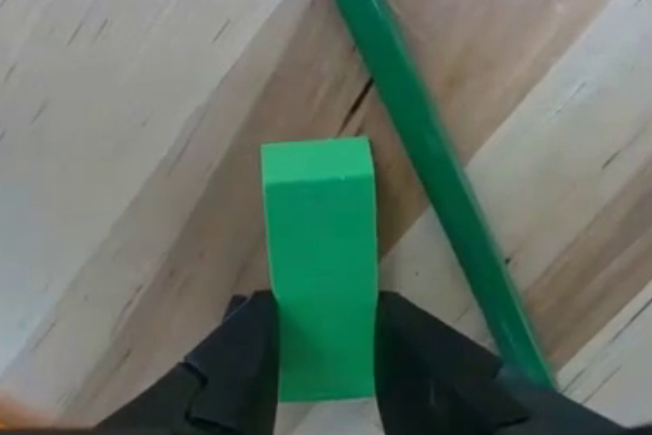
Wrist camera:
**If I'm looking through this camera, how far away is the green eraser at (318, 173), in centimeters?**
Depth: 9.2 cm.

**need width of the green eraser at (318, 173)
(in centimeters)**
About 1.8 cm.

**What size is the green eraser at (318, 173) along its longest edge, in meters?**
Around 0.048 m, longest side.

